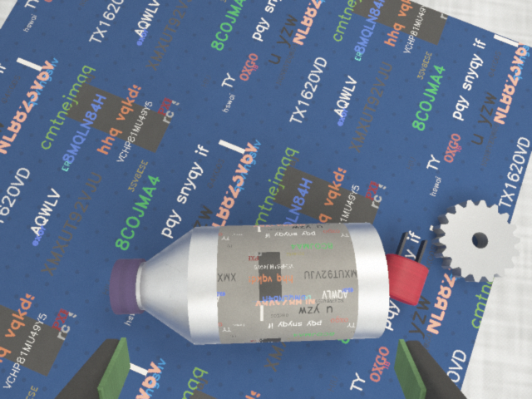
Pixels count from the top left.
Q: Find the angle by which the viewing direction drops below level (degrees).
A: 80
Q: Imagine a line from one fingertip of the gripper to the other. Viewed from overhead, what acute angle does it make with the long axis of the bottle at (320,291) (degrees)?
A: 2
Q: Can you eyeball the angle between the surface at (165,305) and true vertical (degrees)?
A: 49
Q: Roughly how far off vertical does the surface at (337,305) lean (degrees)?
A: 70
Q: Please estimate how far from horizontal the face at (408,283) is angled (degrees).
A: 1
